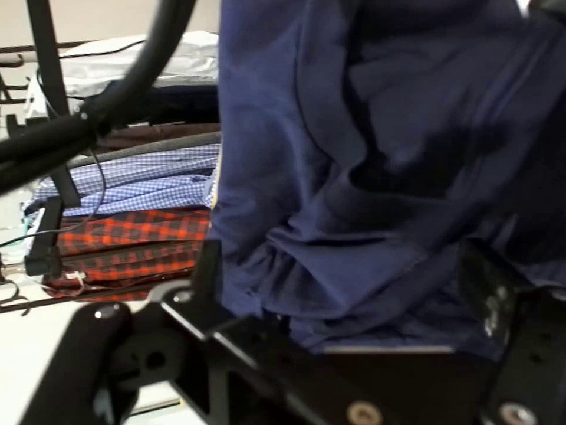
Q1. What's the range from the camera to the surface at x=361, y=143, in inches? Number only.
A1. 7.0

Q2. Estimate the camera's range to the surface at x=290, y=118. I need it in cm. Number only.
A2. 18.3

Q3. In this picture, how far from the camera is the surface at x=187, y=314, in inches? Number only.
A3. 4.2

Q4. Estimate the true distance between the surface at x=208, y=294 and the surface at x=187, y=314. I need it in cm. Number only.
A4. 1.5

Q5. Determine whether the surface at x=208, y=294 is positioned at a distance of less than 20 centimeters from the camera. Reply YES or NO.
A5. YES

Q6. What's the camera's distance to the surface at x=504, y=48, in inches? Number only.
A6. 6.1

